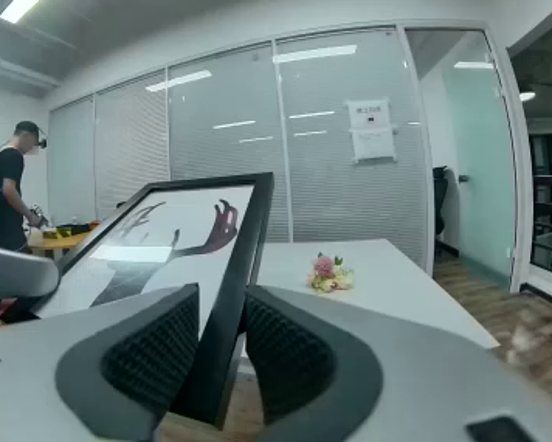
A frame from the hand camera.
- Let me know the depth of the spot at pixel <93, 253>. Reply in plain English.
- Along the camera's viewing axis, the spot at pixel <93, 253> is 150 millimeters out.
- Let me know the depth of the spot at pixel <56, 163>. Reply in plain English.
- Along the camera's viewing axis, the spot at pixel <56, 163> is 2355 millimeters out.
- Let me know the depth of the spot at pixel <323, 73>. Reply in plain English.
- Along the camera's viewing axis, the spot at pixel <323, 73> is 1731 millimeters out.
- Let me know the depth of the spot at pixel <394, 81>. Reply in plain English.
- Along the camera's viewing axis, the spot at pixel <394, 81> is 1664 millimeters out.
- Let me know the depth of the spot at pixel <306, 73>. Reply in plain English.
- Along the camera's viewing axis, the spot at pixel <306, 73> is 1749 millimeters out.
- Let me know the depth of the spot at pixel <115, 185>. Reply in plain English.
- Along the camera's viewing axis, the spot at pixel <115, 185> is 2208 millimeters out.
